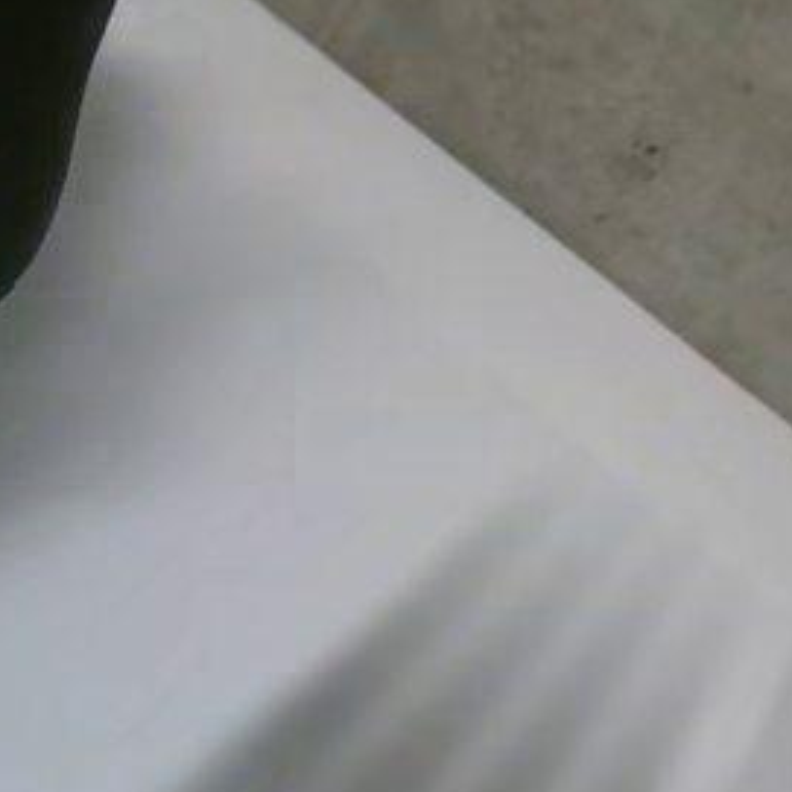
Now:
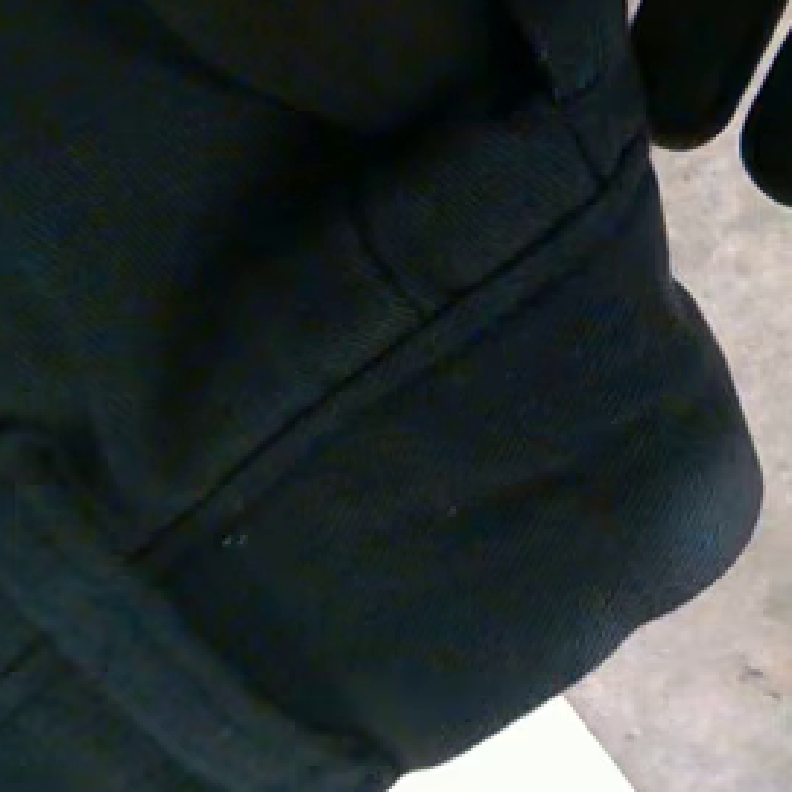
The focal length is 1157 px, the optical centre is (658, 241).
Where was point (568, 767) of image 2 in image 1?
out of view
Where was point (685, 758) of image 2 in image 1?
out of view
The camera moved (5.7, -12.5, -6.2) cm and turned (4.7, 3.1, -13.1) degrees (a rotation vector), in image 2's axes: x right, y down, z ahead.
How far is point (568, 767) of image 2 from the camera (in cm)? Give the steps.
Match in image 1: out of view, so can't triangulate
Estimated depth ≈ 65.9 cm
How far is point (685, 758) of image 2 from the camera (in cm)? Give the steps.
Match in image 1: out of view, so can't triangulate
Estimated depth ≈ 68.9 cm
